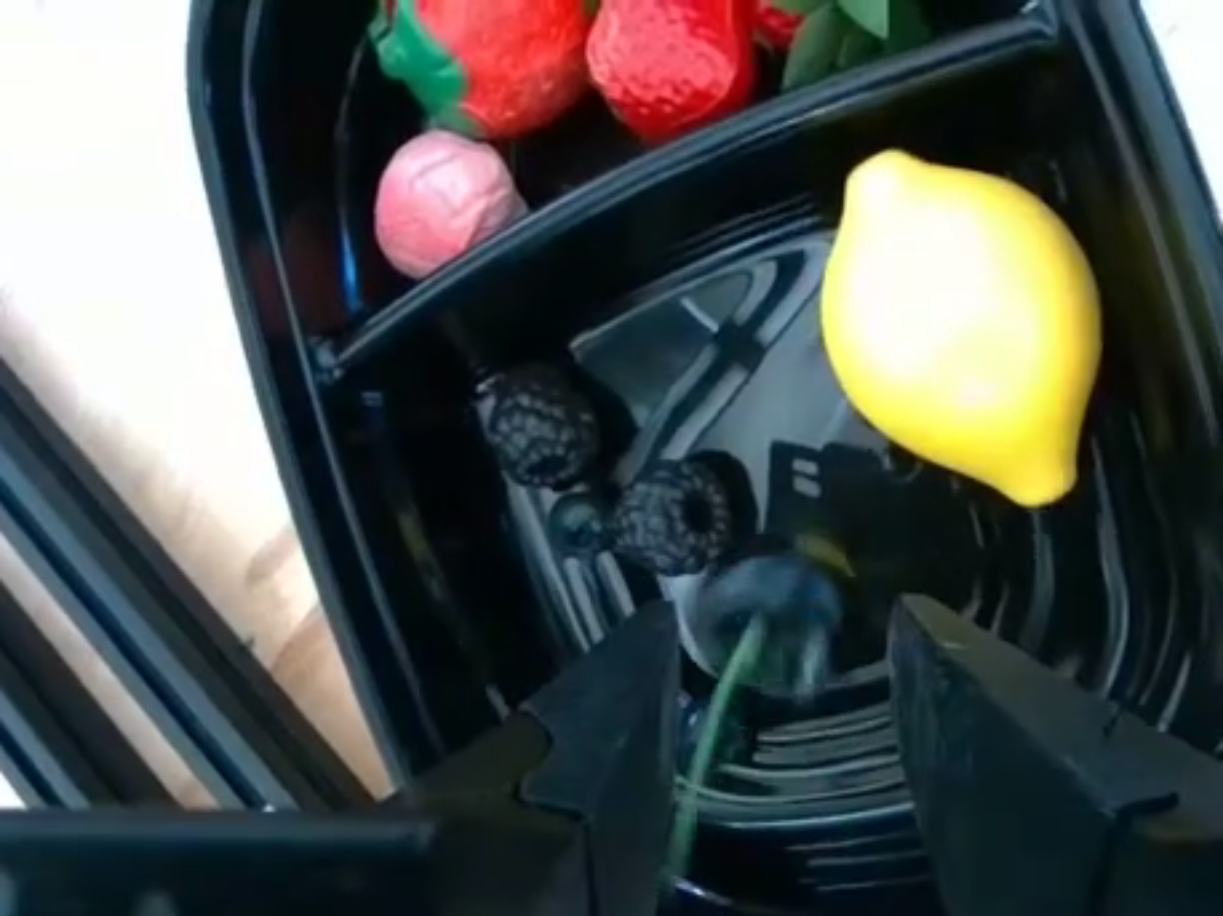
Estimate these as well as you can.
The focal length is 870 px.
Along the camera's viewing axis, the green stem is 0.181 m out.
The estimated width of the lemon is 0.046 m.
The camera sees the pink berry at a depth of 0.174 m.
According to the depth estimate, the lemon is 0.137 m from the camera.
